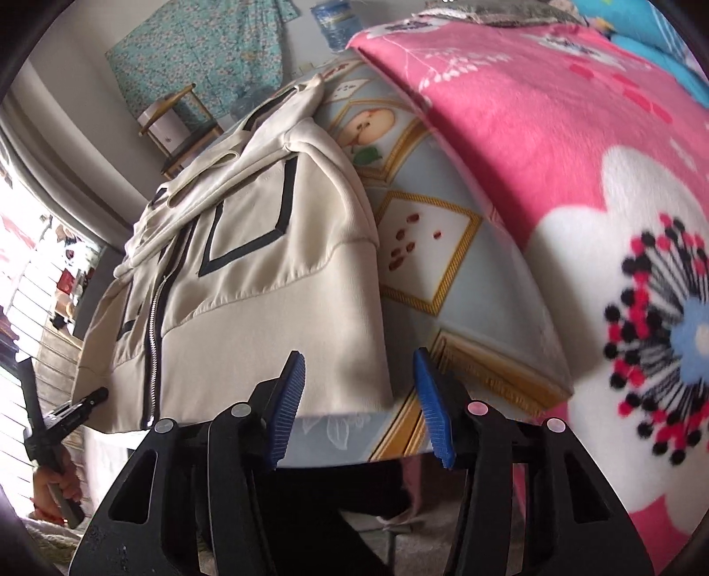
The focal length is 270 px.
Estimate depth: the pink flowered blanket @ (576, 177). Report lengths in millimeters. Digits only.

121

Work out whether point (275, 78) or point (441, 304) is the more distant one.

point (275, 78)

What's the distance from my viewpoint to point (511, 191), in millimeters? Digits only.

174

